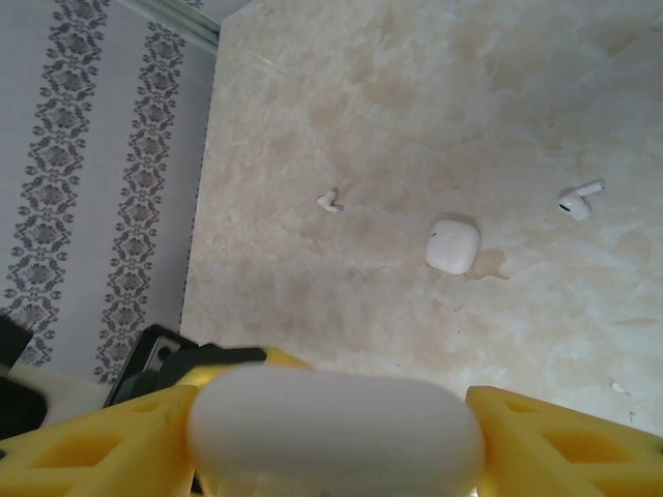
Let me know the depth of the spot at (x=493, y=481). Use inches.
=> Approximately 3.1 inches.
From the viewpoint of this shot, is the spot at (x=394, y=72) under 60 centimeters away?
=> Yes.
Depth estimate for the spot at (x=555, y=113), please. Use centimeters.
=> Approximately 32.7 centimeters.
